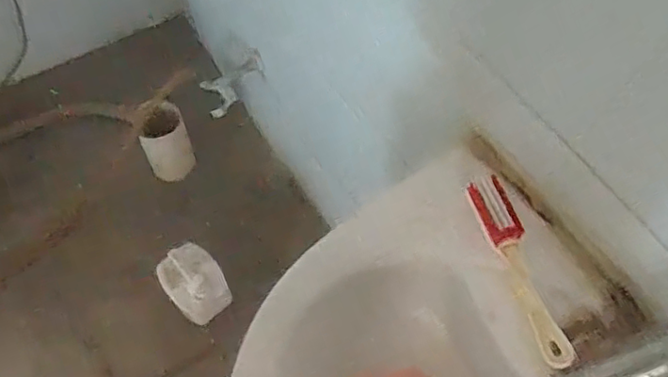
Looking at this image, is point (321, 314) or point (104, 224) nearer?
point (321, 314)

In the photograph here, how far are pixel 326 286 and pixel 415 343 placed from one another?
106 mm

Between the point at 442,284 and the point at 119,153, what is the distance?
103.7cm

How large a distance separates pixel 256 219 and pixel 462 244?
96.6cm

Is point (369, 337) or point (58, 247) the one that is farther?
point (58, 247)

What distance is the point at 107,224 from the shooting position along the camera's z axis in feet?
4.667

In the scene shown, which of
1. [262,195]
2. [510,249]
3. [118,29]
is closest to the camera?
[510,249]

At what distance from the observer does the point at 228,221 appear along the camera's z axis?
1490 millimetres

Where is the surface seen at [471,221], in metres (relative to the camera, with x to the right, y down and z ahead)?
(0.141, 0.034, 0.591)

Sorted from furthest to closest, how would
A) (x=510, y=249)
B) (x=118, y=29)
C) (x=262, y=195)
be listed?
(x=262, y=195) → (x=118, y=29) → (x=510, y=249)

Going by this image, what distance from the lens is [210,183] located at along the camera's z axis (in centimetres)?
145.7

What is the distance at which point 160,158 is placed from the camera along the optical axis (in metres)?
1.352

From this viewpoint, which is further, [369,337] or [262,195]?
[262,195]

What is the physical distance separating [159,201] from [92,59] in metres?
0.375

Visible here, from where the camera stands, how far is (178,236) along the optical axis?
1.462 m

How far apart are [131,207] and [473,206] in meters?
1.053

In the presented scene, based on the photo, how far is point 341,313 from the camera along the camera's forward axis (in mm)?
594

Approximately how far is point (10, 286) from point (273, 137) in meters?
0.709

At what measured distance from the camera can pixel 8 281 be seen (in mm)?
1349

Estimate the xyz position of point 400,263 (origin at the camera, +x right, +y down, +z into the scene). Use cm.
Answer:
(6.9, 7.7, 59.8)

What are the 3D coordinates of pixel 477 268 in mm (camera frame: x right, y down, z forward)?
(144, 80, 582)

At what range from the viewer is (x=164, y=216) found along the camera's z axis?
145.6 cm

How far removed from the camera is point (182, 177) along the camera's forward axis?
1.411 metres
